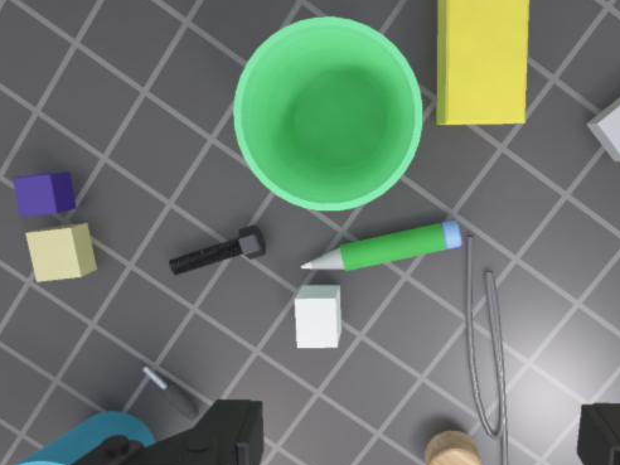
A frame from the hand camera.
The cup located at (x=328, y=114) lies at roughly 32.7cm from the camera.
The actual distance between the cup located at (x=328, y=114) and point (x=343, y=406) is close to 17.0cm.
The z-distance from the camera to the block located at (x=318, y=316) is 32.1cm.
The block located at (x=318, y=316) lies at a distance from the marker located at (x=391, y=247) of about 5.4cm.
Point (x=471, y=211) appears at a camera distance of 33.0cm.
